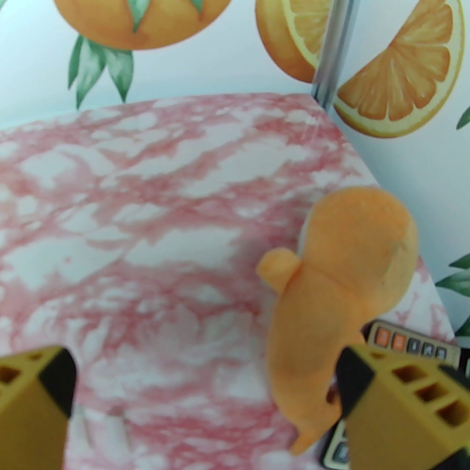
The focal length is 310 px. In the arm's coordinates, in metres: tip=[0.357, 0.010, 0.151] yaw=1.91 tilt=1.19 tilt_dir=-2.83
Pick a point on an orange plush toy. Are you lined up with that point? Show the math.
Orange plush toy: at (351, 271)
Where the gripper would land, going straight down: (201, 411)
Error right in the picture ≈ 0.104 m
Error up in the picture ≈ 0.080 m
Picture right, in the arm's axes = (cos(yaw), sin(yaw)) = (cos(1.91), sin(1.91)) = (-0.333, 0.943)
Picture up, in the arm's axes = (-sin(yaw), cos(yaw)) = (-0.943, -0.333)
Move = error right × picture right + error up × picture up = 0.104 × (-0.333, 0.943) + 0.080 × (-0.943, -0.333) = (-0.110, 0.071) m
Goal = tip + move = (0.357, 0.010) + (-0.110, 0.071) = (0.247, 0.081) m
Distance to move = √((-0.110)² + 0.071²) = 0.131 m
Lined up (within 0.02 m)? 0.131 ≥ 0.02, so no
